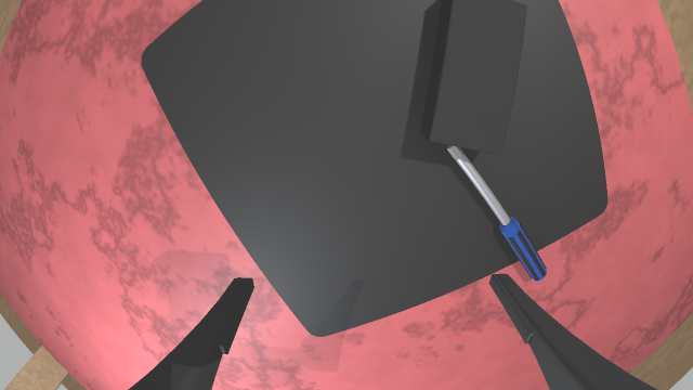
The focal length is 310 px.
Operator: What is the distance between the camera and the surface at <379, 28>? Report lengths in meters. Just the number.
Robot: 0.175
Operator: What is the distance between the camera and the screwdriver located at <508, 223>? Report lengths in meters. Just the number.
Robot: 0.205
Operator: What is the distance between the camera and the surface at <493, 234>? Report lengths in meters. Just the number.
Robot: 0.221
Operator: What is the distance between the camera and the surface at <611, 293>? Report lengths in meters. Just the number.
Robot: 0.241
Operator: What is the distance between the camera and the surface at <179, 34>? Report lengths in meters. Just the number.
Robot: 0.179
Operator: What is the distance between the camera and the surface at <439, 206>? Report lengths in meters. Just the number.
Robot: 0.216
